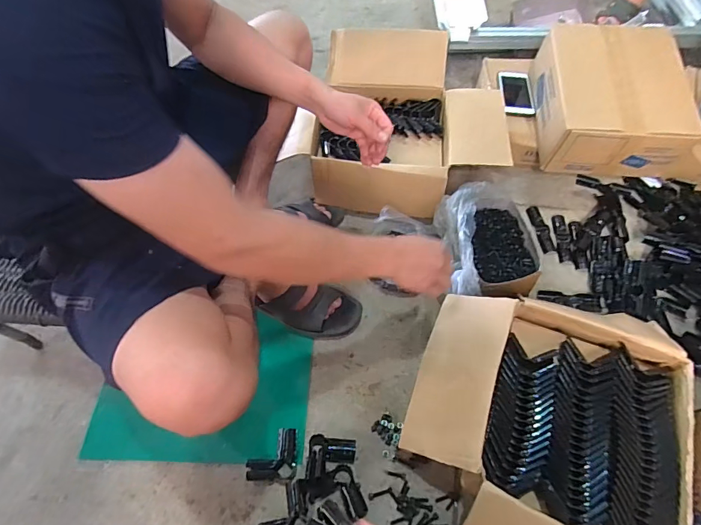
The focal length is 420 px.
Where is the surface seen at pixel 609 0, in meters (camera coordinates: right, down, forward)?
(0.850, -0.859, 1.365)

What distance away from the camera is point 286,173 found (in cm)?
106.7

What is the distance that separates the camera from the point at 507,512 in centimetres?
57.0

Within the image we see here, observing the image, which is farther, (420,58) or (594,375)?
(420,58)

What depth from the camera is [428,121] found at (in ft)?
3.39

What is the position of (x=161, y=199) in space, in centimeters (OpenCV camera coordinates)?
(-19.0, -6.3, 41.9)

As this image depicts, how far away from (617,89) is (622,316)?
1.526 ft

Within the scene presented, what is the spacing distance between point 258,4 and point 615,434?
1.69 metres

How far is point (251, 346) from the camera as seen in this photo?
0.54m

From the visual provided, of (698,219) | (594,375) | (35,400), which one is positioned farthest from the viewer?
(698,219)

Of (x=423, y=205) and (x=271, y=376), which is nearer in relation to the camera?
(x=271, y=376)

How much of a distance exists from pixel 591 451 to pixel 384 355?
0.37 meters

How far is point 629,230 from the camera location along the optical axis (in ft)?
3.15

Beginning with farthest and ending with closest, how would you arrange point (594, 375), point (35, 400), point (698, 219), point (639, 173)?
1. point (639, 173)
2. point (698, 219)
3. point (35, 400)
4. point (594, 375)

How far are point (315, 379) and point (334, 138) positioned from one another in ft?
1.81

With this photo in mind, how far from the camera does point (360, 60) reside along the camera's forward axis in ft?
3.47

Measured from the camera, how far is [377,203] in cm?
98.6

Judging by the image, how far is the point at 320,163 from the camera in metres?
0.95

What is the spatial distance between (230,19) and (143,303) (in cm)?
50.4

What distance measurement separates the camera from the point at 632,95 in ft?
2.81

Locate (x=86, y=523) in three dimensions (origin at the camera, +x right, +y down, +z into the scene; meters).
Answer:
(-0.435, 0.431, 0.688)

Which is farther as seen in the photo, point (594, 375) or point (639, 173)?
point (639, 173)

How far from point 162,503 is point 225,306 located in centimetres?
40.8
